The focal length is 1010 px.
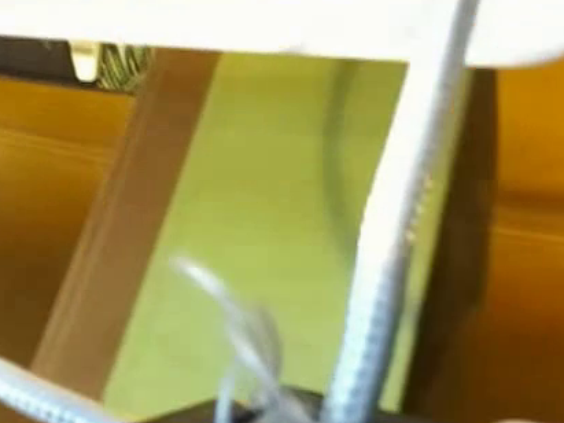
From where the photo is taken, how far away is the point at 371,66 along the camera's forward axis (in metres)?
0.467

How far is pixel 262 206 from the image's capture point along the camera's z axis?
435 millimetres

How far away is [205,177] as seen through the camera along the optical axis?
0.448 meters

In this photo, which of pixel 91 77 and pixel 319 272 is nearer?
pixel 319 272

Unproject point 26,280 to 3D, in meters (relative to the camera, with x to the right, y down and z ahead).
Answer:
(-0.122, 0.033, 0.475)

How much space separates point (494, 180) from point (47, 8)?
0.236 meters

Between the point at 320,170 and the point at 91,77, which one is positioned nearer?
the point at 320,170

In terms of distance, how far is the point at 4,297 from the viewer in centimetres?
46.6

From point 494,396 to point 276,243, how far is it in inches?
4.18

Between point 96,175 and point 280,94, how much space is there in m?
0.112

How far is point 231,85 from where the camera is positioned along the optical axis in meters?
0.475

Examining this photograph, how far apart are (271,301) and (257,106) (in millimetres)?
101

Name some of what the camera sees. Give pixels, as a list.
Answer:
- white cord [402, 227]

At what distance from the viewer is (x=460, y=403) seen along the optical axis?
1.406ft

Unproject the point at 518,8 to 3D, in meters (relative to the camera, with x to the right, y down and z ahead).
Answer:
(0.069, -0.061, 0.336)

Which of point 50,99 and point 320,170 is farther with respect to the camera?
point 50,99

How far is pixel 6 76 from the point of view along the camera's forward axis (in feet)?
1.708

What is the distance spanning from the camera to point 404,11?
0.350 metres
